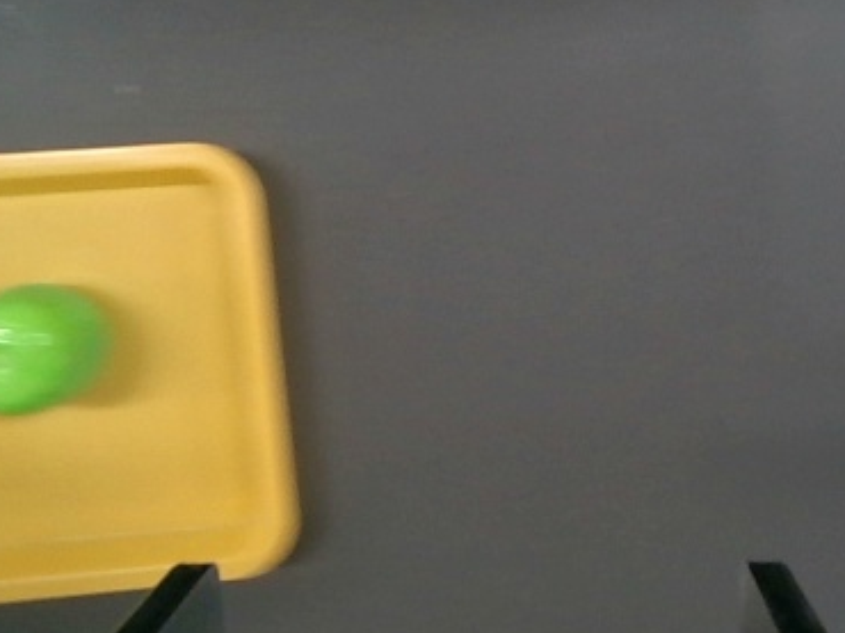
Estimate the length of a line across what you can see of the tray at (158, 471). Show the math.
Real size: about 26.1 cm
Edge pixels: (15, 155), (44, 598)
Apparent size = sqrt((44 - 15)^2 + (598 - 155)^2) = 444 px
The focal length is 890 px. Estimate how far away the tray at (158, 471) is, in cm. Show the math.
Distance = focal length * real size / apparent size = 890 * 26.1 / 444 = 52.3 cm
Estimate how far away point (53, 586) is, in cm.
52.2
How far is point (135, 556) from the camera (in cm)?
53.6
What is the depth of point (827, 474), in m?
0.595
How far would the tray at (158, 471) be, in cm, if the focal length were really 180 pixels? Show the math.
Distance = focal length * real size / apparent size = 180 * 26.1 / 444 = 10.6 cm
